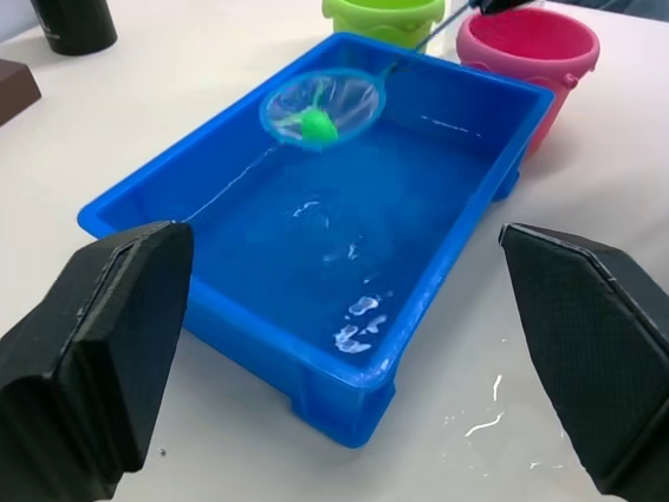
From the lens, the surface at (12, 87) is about 44 cm away.
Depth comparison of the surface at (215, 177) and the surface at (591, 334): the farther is the surface at (215, 177).
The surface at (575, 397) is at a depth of 8 cm.
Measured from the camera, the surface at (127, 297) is 6 cm away.
